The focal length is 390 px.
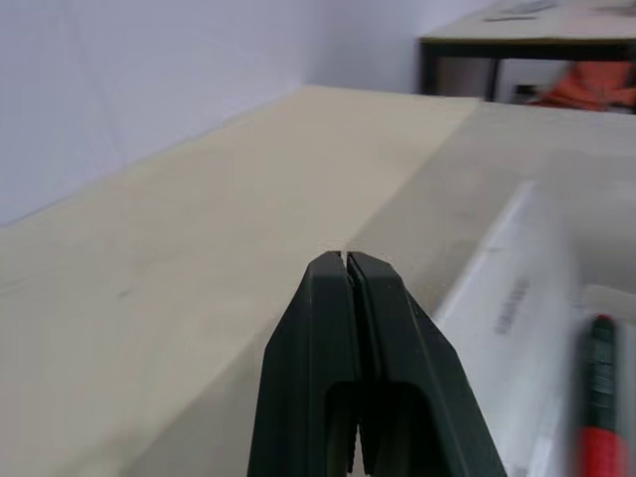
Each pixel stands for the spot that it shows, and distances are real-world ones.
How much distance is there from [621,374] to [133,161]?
624 millimetres

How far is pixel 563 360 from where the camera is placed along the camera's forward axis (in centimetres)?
22.1

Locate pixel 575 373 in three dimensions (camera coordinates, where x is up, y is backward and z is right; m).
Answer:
(-0.075, -0.219, 0.146)

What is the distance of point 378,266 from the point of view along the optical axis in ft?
0.264

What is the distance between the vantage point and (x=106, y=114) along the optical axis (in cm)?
54.7

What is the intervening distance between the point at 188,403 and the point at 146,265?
0.167 meters

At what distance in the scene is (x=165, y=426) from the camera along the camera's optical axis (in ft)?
0.746

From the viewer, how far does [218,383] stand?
251mm

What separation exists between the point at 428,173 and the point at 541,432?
33.7 centimetres

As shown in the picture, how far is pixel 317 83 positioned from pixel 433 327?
2.838 ft

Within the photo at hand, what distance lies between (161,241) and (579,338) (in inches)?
14.26

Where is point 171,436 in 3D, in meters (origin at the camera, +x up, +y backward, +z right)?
(-0.113, -0.222, -0.084)

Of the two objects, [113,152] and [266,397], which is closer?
[266,397]

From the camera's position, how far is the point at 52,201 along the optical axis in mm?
504

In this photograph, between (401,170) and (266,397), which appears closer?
(266,397)

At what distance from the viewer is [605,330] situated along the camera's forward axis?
0.751ft

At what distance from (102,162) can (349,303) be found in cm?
60.2

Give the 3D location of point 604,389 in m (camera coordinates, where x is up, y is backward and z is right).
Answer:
(-0.078, -0.202, 0.149)

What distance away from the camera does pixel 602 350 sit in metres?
0.219

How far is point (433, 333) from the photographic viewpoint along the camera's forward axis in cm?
6.8
